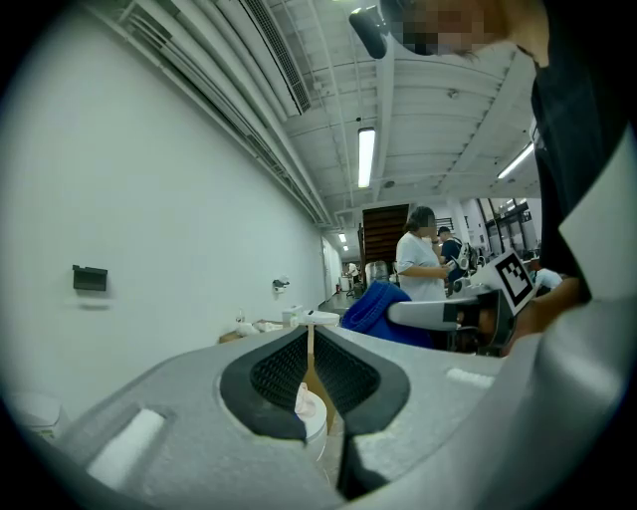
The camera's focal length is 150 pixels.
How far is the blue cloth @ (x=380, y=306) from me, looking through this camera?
15.8 cm.
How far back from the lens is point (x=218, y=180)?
115.7 cm.
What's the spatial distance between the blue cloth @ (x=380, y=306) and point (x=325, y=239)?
460.7 cm.
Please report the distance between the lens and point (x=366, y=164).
189.4 cm.
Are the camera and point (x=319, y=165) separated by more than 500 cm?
No.
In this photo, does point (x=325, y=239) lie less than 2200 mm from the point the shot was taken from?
No.
